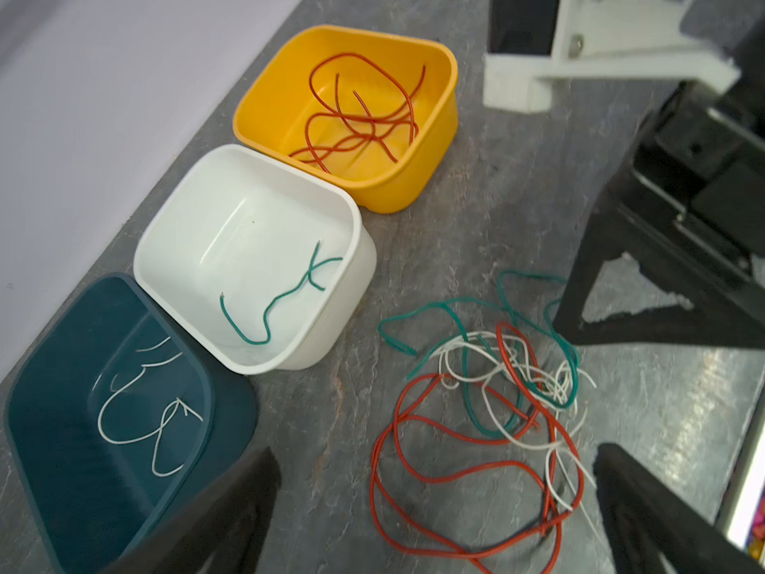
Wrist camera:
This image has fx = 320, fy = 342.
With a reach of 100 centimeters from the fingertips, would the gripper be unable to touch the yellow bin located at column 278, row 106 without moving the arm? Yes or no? No.
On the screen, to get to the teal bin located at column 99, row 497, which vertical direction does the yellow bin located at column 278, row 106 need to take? Down.
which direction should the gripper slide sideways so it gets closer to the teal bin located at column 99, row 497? Left.
